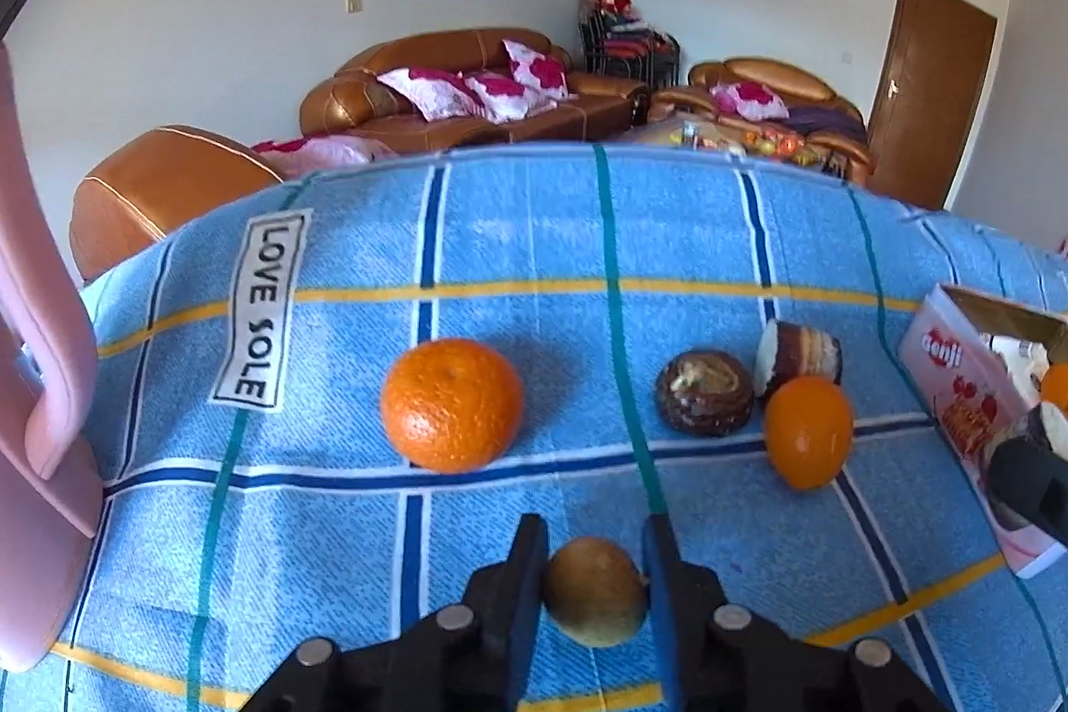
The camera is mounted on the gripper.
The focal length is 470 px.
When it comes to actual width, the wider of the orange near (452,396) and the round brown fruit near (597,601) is the orange.
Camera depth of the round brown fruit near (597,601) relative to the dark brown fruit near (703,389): closer.
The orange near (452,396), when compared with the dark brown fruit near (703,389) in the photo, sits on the left.
